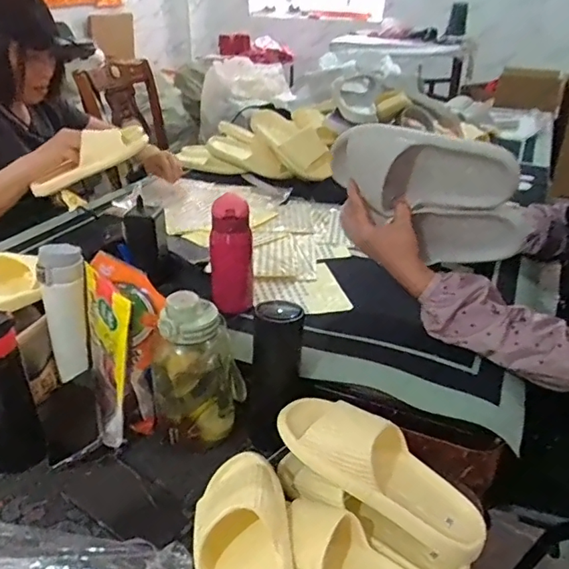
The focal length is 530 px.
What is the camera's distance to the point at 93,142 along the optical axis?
1.074m

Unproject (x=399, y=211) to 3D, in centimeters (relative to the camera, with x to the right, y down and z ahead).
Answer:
(16.2, -10.3, 74.6)

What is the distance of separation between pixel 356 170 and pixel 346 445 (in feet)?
1.328

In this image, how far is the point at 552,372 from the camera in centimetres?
67.6

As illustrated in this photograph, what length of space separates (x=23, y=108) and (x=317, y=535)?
1.225m

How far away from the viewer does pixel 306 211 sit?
123.8 centimetres

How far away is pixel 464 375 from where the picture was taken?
0.693m

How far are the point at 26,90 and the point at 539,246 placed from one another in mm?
1119

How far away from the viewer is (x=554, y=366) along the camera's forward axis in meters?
0.672

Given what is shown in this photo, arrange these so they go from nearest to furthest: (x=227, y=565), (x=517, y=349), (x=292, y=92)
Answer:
(x=227, y=565)
(x=517, y=349)
(x=292, y=92)

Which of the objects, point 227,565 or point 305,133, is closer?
point 227,565

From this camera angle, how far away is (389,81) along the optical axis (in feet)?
4.890

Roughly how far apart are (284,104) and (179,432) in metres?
1.738

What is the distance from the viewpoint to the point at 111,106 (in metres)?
2.184

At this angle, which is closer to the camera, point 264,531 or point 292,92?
point 264,531

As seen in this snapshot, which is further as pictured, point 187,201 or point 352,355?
point 187,201

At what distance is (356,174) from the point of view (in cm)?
78.9

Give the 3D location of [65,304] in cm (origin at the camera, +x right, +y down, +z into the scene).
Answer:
(-32.1, 2.9, 77.3)

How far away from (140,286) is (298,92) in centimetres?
156.3

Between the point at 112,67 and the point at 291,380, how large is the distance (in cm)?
188.5

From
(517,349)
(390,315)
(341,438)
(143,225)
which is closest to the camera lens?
(341,438)

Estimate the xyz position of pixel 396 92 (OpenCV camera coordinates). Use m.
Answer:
(0.316, -0.540, 1.488)

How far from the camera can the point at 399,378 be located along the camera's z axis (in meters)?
0.686
